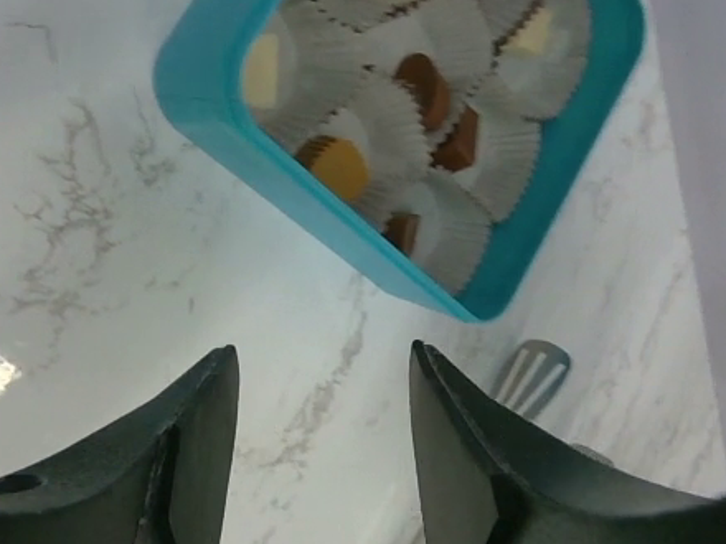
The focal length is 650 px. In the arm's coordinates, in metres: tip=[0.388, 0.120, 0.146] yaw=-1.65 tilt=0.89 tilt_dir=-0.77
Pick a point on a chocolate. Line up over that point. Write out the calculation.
Chocolate: at (414, 73)
Spot straight below the gripper: (114, 270)
Error right in the image ~ 0.126 m
Error up in the image ~ 0.075 m
Image right, in the arm's axes = (cos(yaw), sin(yaw)) = (cos(-1.65), sin(-1.65)) = (-0.079, -0.997)
Image up, in the arm's axes = (-sin(yaw), cos(yaw)) = (0.997, -0.079)
Move = error right * image right + error up * image up = 0.126 * (-0.079, -0.997) + 0.075 * (0.997, -0.079) = (0.065, -0.132) m
Goal = tip + move = (0.388, 0.120) + (0.065, -0.132) = (0.453, -0.012) m
Distance to move = sqrt(0.065**2 + (-0.132)**2) = 0.147 m
Lined up before the move (within 0.02 m)? 0.147 >= 0.02, so no
